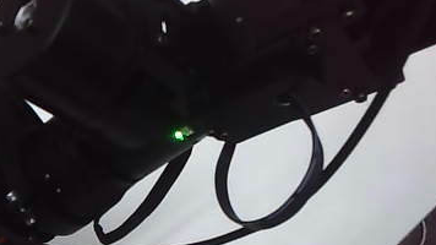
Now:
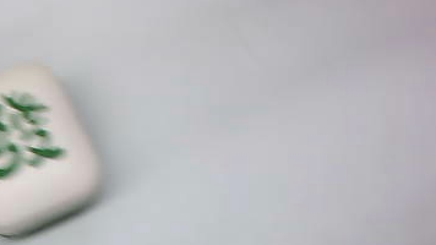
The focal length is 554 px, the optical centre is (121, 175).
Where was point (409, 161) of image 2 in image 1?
[258, 239]
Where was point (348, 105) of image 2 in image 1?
[198, 198]
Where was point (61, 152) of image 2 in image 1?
out of view
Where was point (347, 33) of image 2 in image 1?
hidden
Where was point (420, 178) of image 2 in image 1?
out of view
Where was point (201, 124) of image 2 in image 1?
hidden
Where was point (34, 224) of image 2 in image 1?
out of view
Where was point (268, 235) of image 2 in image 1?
out of view
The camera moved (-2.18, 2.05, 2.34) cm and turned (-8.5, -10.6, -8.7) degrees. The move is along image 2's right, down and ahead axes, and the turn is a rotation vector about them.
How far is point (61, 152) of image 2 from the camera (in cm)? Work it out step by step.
Same point in image 1: out of view, so can't triangulate
Estimated depth ≈ 35.1 cm
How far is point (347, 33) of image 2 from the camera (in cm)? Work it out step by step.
Same point in image 1: hidden, so can't triangulate
Estimated depth ≈ 45.2 cm
